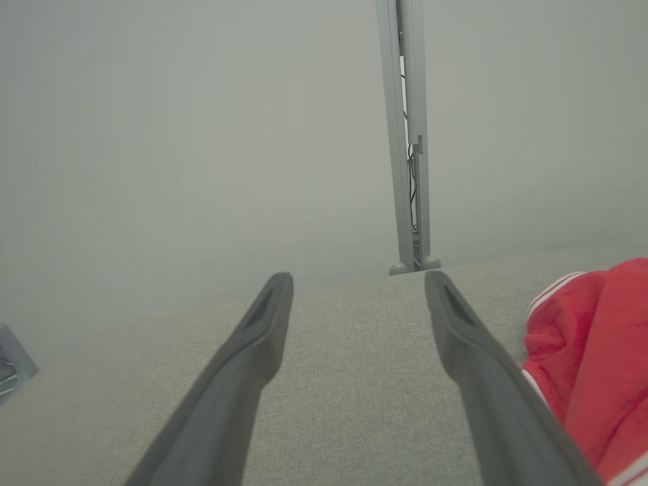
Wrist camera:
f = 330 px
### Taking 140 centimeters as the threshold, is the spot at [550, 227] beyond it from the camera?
no

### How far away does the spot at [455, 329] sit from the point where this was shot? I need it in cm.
7.9 centimeters

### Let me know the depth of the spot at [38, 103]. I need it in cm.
63.5 centimeters

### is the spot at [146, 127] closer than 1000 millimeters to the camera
yes

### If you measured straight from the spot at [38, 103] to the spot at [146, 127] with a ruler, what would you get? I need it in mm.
190 millimeters

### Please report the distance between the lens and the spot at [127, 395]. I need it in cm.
31.4 centimeters

